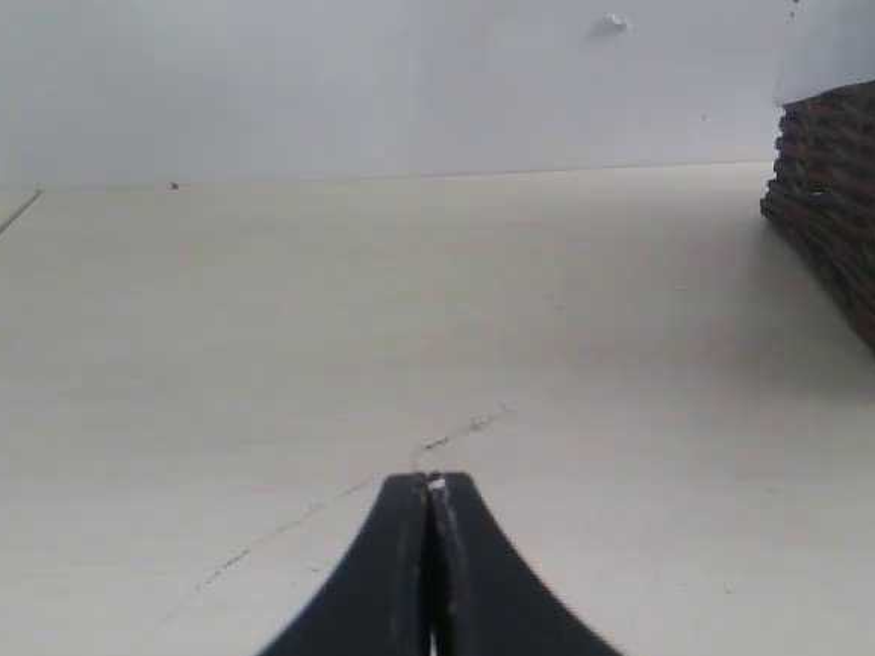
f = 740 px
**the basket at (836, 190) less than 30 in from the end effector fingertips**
Yes

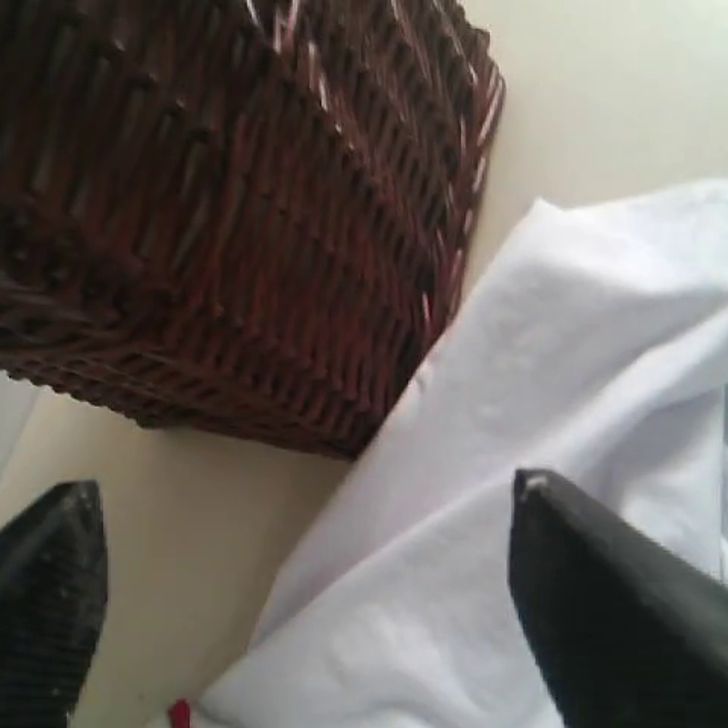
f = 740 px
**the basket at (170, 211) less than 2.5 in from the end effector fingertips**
No

